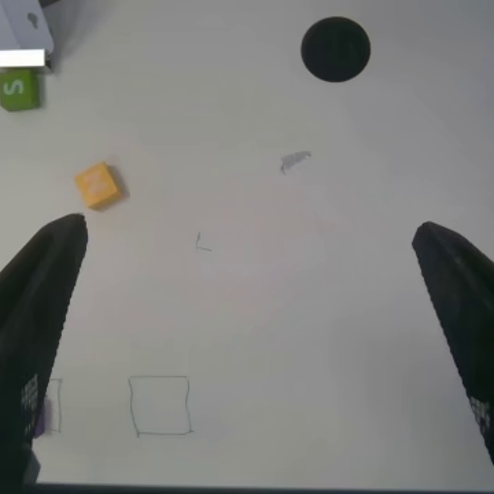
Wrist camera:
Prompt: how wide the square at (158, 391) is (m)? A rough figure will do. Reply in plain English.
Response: Measured across, the square at (158, 391) comes to 0.05 m.

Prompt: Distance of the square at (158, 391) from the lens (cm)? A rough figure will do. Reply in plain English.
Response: From the lens, the square at (158, 391) is about 37 cm away.

